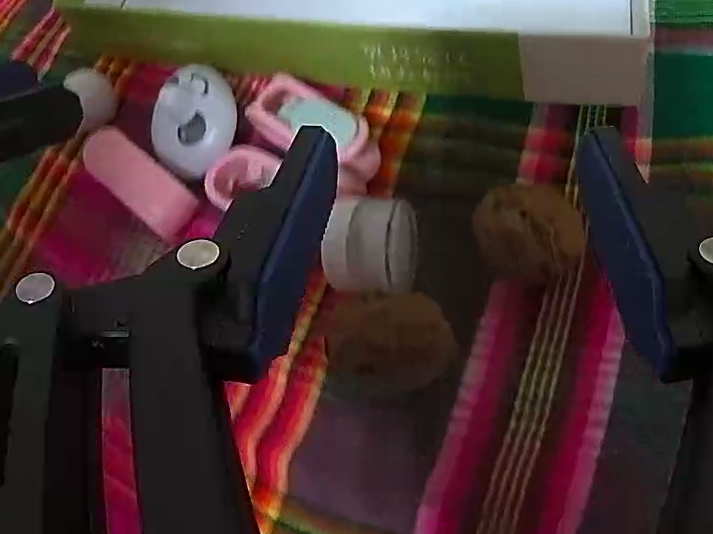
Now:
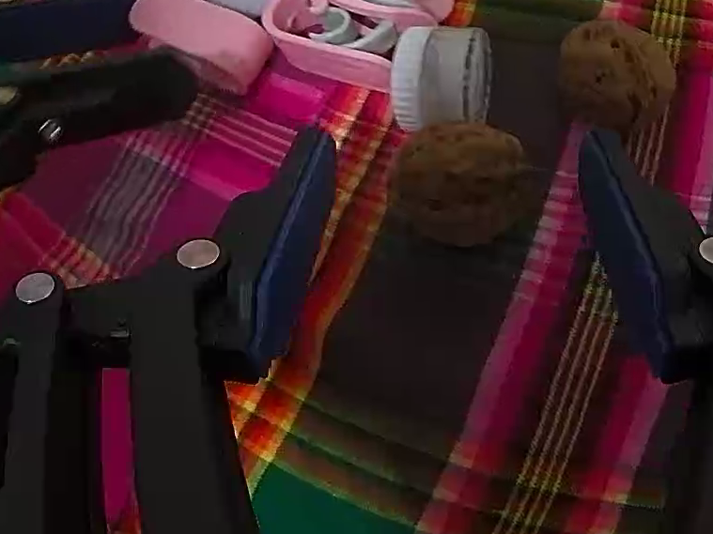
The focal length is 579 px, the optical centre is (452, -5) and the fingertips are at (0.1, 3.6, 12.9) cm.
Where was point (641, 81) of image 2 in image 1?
[549, 251]
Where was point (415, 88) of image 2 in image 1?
[344, 265]
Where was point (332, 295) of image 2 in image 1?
[289, 432]
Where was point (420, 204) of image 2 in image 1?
[353, 369]
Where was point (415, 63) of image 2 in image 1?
[341, 242]
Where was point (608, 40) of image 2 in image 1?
[517, 211]
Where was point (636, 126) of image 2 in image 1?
[550, 284]
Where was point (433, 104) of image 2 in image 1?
[361, 279]
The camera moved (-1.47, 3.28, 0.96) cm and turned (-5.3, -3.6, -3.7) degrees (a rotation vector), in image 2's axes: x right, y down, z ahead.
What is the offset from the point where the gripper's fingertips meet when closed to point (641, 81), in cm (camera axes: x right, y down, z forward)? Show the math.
Match in image 1: (549, 251)
Lens distortion: too large to triangulate
Depth by eye ~ 12.6 cm
Right of the camera ~ 4.3 cm
Down from the camera ~ 1.9 cm
From the fingertips = (right, down, depth) - fingertips = (4.3, 1.9, 12.6) - (0.1, 3.6, 12.9) = (4.2, -1.7, -0.3) cm
Between the fingers? maybe
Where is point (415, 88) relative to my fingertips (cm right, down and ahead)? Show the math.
Match in image 1: (344, 265)
Lens distortion: too large to triangulate
Depth by eye ~ 13.3 cm
Right of the camera = (x - centre x) * depth / focal length = (415 - 452) * 13.3 / 579 = -0.8 cm
Down from the camera = (y - centre y) * depth / focal length = (88 - (-5)) * 13.3 / 579 = 2.1 cm
From the fingertips = (right, down, depth) - fingertips = (-0.8, 2.1, 13.3) - (0.1, 3.6, 12.9) = (-0.9, -1.5, 0.4) cm
Between the fingers? maybe
